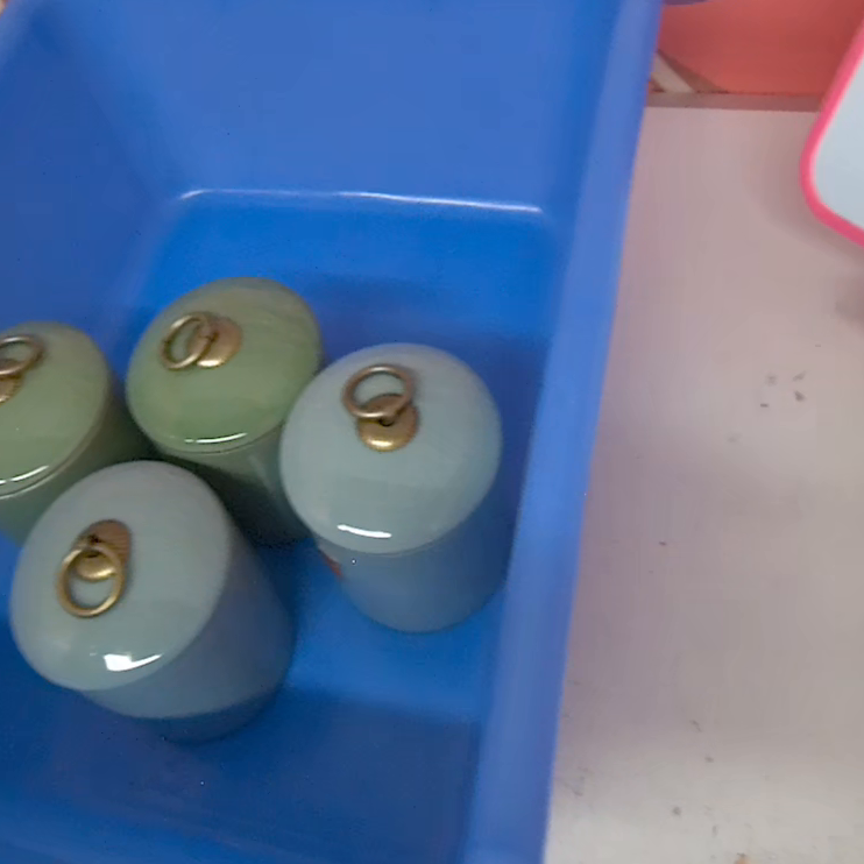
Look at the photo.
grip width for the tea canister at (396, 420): 71 mm
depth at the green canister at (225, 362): 298 mm
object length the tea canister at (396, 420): 108 mm
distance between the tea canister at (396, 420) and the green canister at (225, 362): 76 mm
